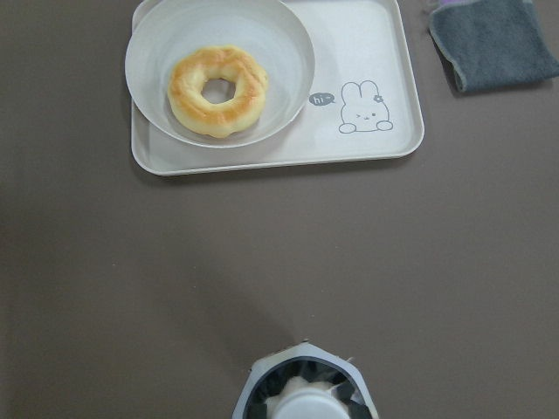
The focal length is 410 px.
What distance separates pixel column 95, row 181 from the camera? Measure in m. 0.414
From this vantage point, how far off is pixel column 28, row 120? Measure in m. 0.428
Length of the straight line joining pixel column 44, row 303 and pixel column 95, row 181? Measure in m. 0.126
